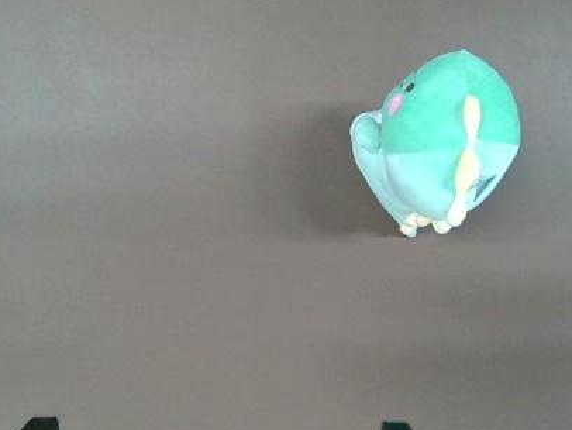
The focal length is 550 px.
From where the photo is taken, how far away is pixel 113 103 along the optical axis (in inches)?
22.46

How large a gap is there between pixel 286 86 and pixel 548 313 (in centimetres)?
37.0

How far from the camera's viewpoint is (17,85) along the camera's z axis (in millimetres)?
568

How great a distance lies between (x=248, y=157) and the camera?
1.891 feet

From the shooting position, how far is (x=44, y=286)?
58.8 centimetres

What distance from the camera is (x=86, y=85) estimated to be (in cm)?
56.9

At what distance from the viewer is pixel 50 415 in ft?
1.972

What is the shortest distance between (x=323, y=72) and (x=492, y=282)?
0.286 m

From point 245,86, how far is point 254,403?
1.133ft

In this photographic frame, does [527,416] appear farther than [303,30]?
Yes

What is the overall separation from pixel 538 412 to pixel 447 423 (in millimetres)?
101

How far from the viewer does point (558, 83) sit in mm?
572

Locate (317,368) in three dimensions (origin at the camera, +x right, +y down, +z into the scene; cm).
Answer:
(3.4, 17.0, 59.7)

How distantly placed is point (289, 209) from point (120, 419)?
30.6 cm

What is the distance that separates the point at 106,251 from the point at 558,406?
1.720 feet

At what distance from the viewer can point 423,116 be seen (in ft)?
1.341

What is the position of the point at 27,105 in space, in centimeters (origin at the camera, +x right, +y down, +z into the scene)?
(-27.5, -11.7, 57.0)

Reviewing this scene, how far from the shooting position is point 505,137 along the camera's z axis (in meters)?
0.403

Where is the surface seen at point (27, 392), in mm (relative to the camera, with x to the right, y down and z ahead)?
(-295, 203, 599)
